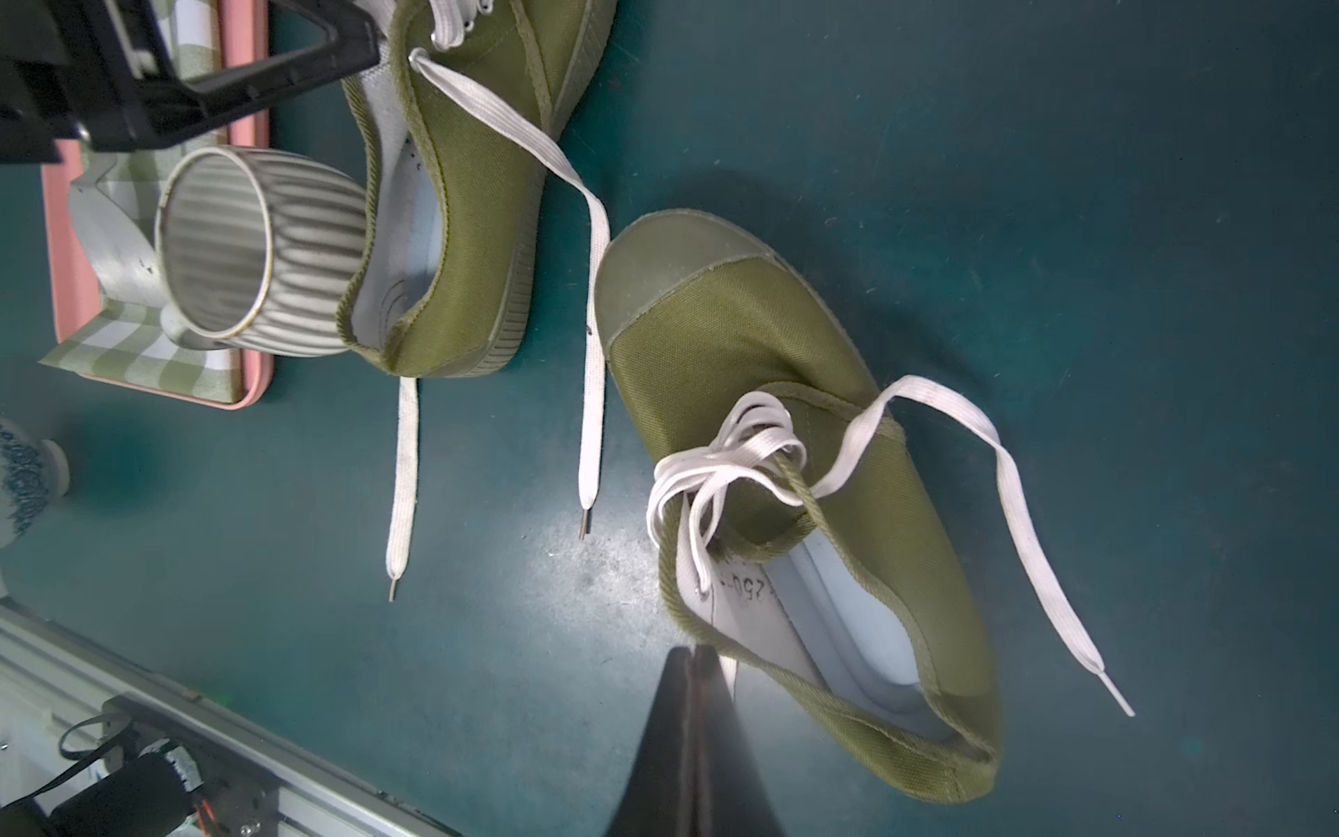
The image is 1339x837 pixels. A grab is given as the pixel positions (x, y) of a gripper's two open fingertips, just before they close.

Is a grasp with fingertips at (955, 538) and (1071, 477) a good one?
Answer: Yes

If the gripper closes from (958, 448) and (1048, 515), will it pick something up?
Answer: No

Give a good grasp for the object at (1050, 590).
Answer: [[936, 476], [1050, 412]]

